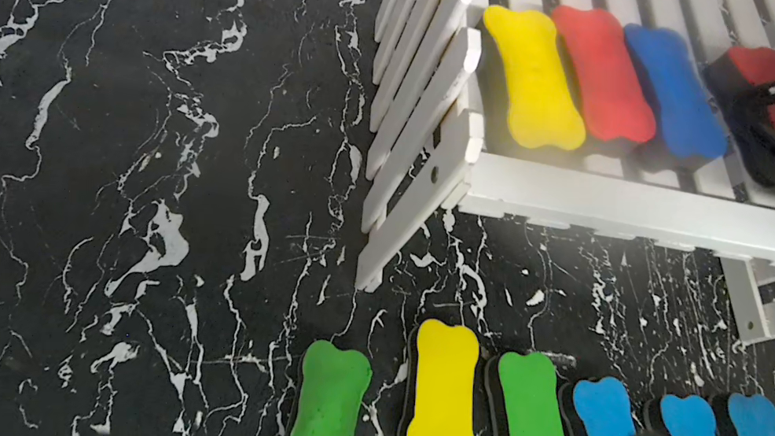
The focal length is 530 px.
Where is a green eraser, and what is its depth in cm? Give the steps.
Pixel: (321, 427)
Endpoints: (296, 417), (354, 432)
Apparent span = √((354 − 296)² + (432 − 417)²) = 60 px
Real span ≈ 3.1 cm
Depth = focal length × real span / apparent span = 530 × 3.1 / 60 = 27.4 cm
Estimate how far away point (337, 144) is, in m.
0.37
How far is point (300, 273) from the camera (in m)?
0.33
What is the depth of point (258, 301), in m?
0.31
